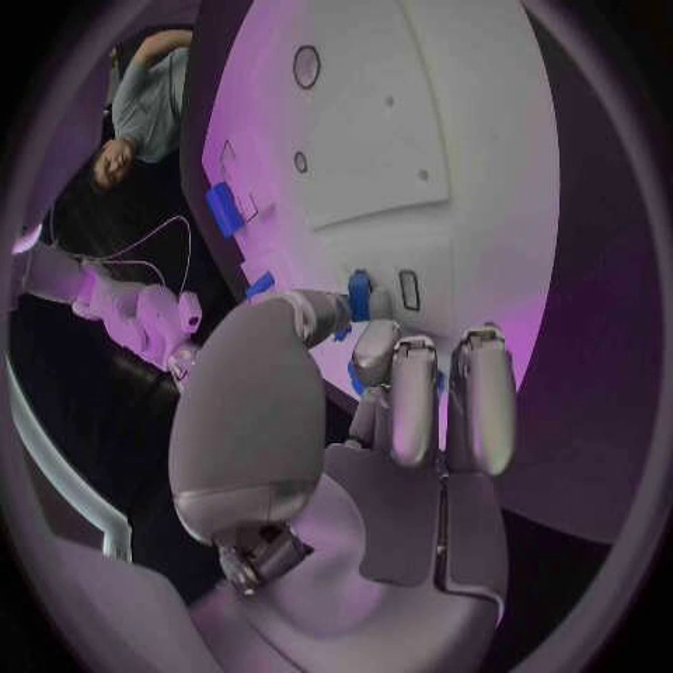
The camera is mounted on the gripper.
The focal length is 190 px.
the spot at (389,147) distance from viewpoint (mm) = 72
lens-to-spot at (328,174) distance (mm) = 102
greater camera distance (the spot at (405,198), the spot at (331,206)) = spot at (331,206)
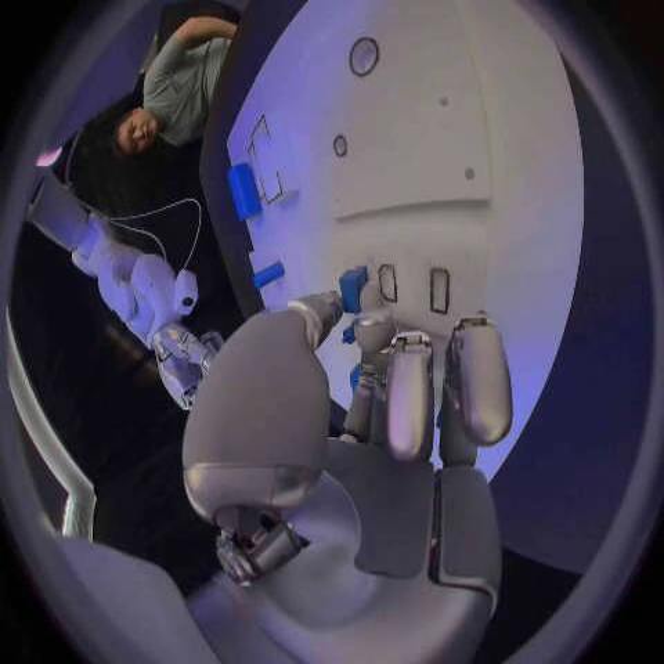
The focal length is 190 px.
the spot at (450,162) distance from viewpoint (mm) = 68
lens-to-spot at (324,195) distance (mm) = 140
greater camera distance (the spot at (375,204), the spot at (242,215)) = spot at (242,215)
